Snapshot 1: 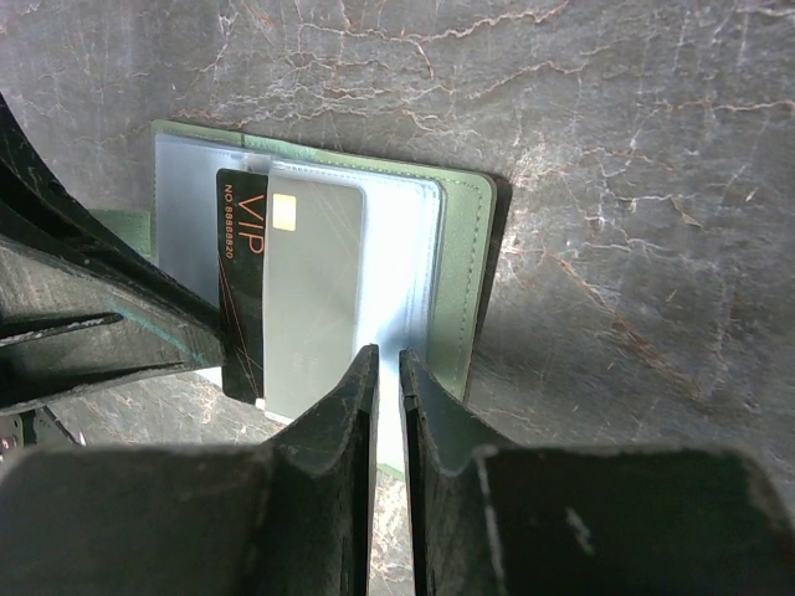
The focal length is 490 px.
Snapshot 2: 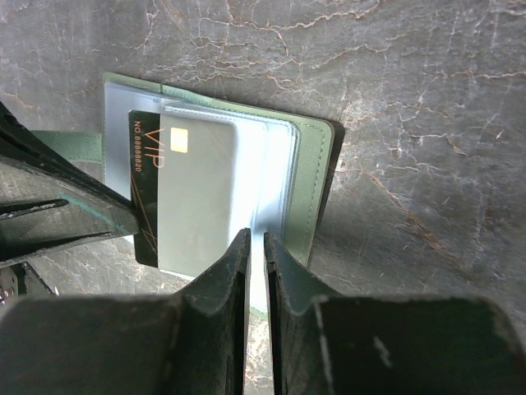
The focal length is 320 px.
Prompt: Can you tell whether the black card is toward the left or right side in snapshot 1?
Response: Left.

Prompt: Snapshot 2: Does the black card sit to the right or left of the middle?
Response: Left.

